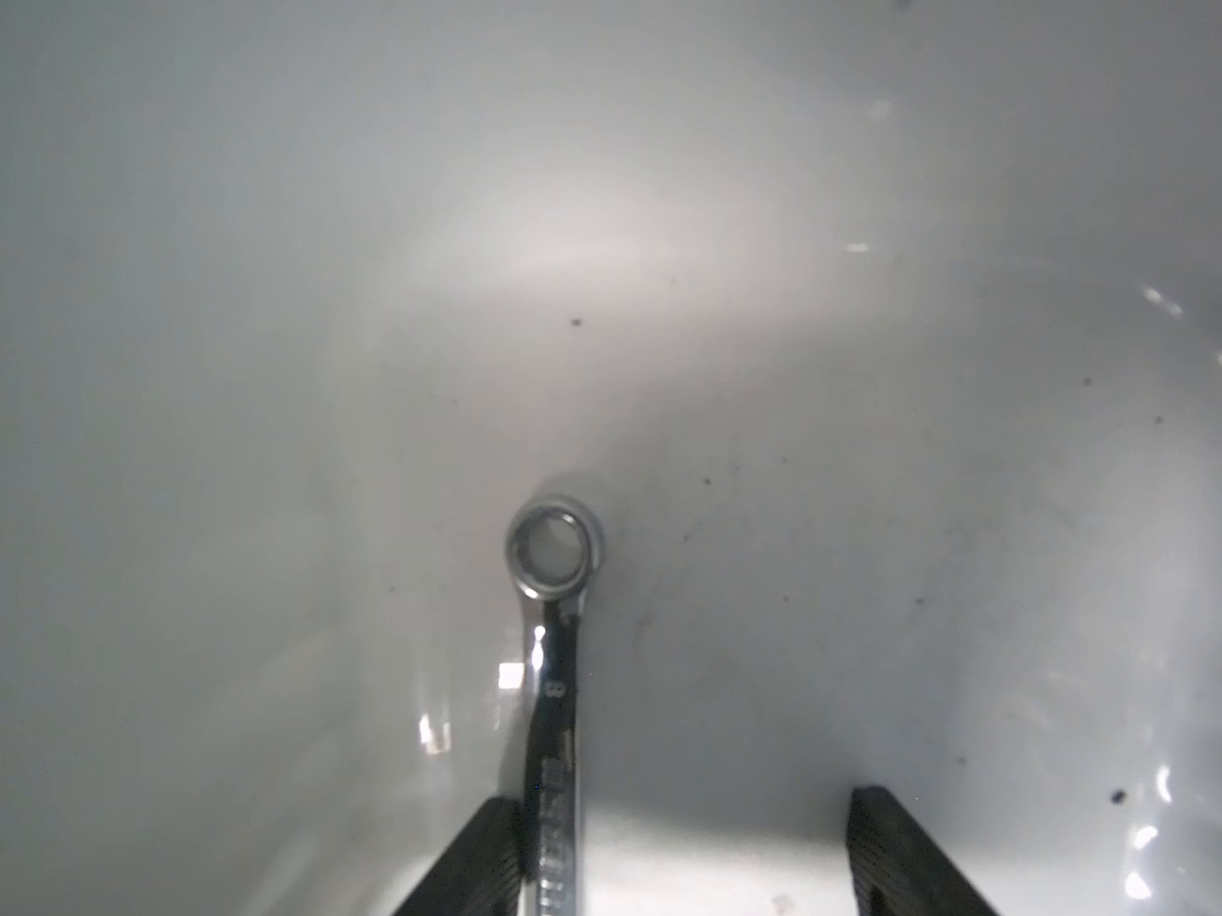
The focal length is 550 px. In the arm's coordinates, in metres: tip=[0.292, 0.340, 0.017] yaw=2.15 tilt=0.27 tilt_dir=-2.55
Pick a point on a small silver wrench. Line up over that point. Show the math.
Small silver wrench: at (551, 714)
Going straight down, the gripper lands at: (674, 805)
Error right in the image ~ -0.020 m
Error up in the image ~ 0.018 m
Image right, in the arm's axes = (cos(yaw), sin(yaw)) = (cos(2.15), sin(2.15)) = (-0.547, 0.837)
Image up, in the arm's axes = (-sin(yaw), cos(yaw)) = (-0.837, -0.547)
Move = error right * image right + error up * image up = -0.020 * (-0.547, 0.837) + 0.018 * (-0.837, -0.547) = (-0.004, -0.027) m
New position = tip + move = (0.292, 0.340) + (-0.004, -0.027) = (0.288, 0.313) m
Distance to move = sqrt((-0.004)**2 + (-0.027)**2) = 0.027 m
Lined up before the move (within 0.02 m)? 0.027 >= 0.02, so no
